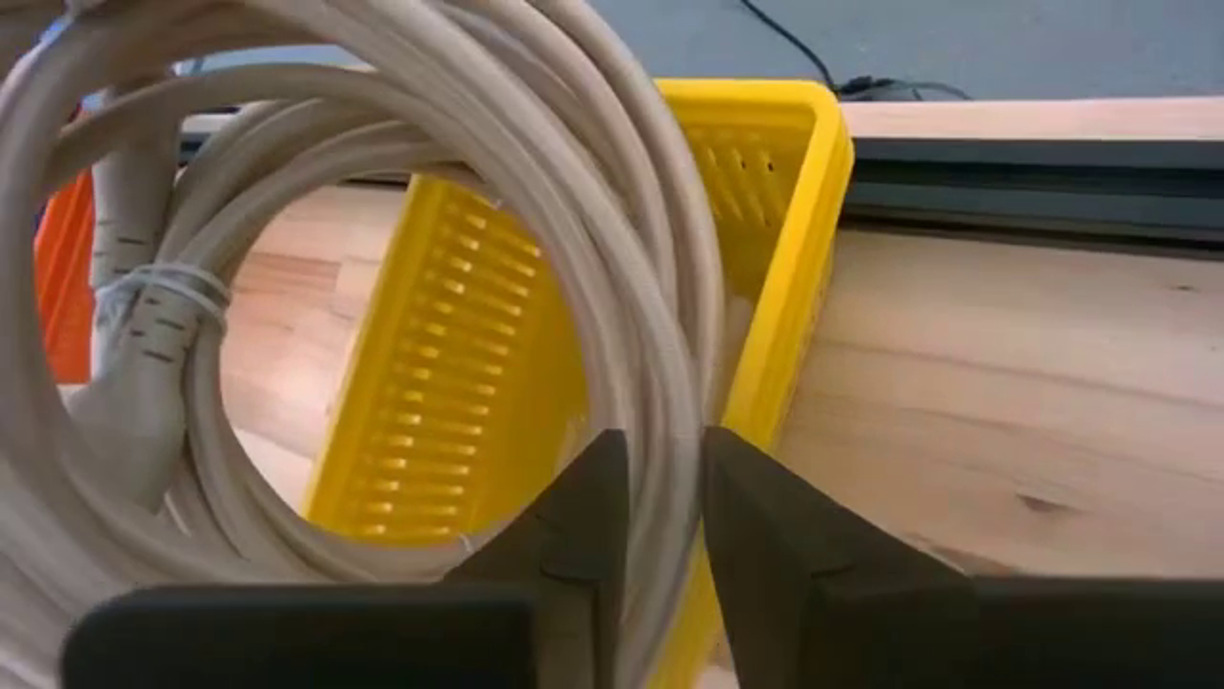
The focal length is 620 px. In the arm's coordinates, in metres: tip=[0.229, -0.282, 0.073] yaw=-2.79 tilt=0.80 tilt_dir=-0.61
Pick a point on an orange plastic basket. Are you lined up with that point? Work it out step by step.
Orange plastic basket: pixel (65, 230)
Spot straight below the gripper: (666, 454)
Offset right in the picture ≈ -0.342 m
Offset up in the picture ≈ 0.132 m
Picture right, in the arm's axes = (cos(yaw), sin(yaw)) = (cos(-2.79), sin(-2.79)) = (-0.939, -0.344)
Picture up, in the arm's axes = (-sin(yaw), cos(yaw)) = (0.344, -0.939)
Move = offset right · picture right + offset up · picture up = -0.342 · (-0.939, -0.344) + 0.132 · (0.344, -0.939) = (0.367, -0.006) m
New position = tip + move = (0.229, -0.282) + (0.367, -0.006) = (0.596, -0.288) m
Length of the move = √(0.367² + (-0.006)²) = 0.367 m
Lined up (within 0.02 m)? 0.367 ≥ 0.02, so no
